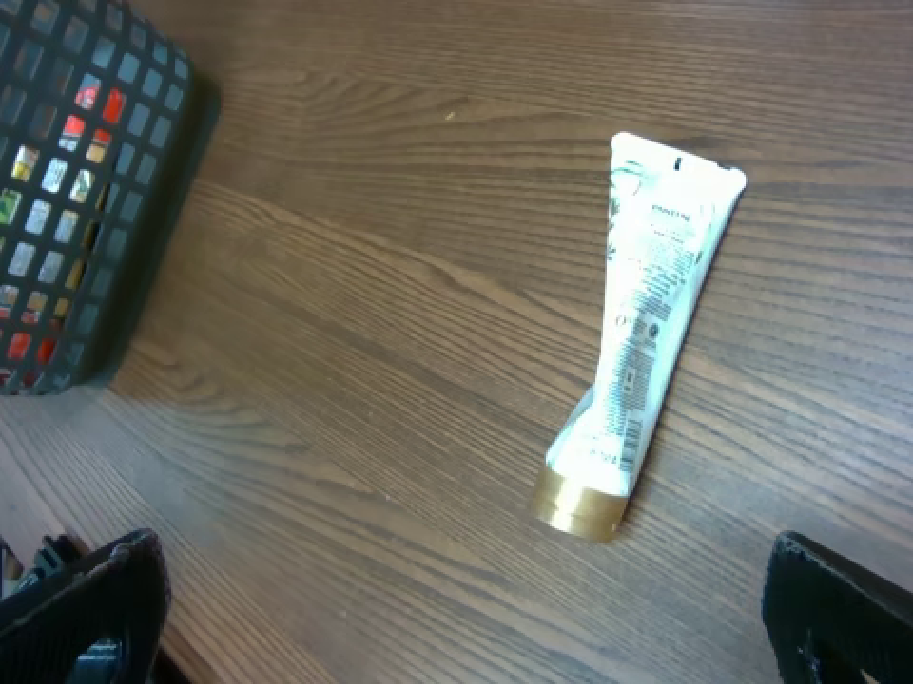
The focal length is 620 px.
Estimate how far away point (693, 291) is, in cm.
31.9
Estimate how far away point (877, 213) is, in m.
0.30
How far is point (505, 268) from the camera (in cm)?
40.4
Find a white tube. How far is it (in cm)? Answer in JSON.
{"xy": [678, 192], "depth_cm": 31.5}
